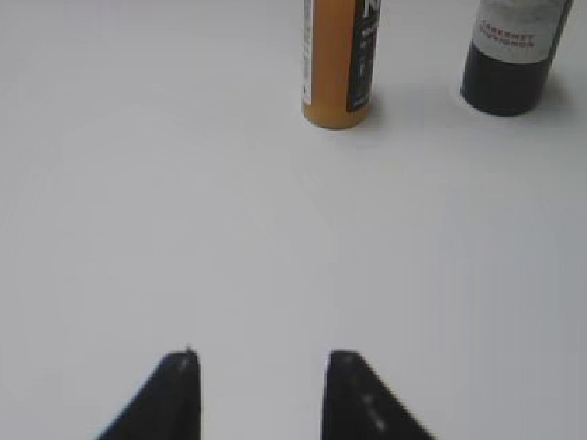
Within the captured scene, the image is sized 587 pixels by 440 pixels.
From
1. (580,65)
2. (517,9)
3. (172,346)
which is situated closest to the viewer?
(172,346)

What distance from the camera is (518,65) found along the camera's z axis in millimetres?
489

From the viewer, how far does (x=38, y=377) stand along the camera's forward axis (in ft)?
1.167

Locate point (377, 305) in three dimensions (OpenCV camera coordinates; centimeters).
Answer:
(4.8, 4.9, 40.0)

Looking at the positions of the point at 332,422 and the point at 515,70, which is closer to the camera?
the point at 332,422

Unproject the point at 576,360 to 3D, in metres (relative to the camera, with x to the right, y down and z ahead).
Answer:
(0.150, 0.075, 0.382)

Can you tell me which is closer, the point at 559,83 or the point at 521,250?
the point at 521,250

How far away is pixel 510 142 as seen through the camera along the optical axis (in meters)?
0.507

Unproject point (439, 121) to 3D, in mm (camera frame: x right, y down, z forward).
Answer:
(108, -73, 521)

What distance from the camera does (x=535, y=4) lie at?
1.493 feet

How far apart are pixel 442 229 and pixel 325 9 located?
0.160 m

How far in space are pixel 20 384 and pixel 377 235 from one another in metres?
0.226

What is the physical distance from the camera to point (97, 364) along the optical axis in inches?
14.27

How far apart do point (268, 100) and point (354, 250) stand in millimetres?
161

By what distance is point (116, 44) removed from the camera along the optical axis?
0.574 meters

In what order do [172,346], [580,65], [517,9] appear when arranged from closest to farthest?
1. [172,346]
2. [517,9]
3. [580,65]

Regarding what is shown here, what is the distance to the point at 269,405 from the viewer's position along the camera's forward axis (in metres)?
0.353

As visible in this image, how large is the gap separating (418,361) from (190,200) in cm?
17.9

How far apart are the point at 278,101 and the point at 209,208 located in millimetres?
125

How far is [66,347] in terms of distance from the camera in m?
0.369

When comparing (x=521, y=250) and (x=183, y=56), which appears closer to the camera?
(x=521, y=250)

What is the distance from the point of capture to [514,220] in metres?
0.453

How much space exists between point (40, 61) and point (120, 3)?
0.107 m
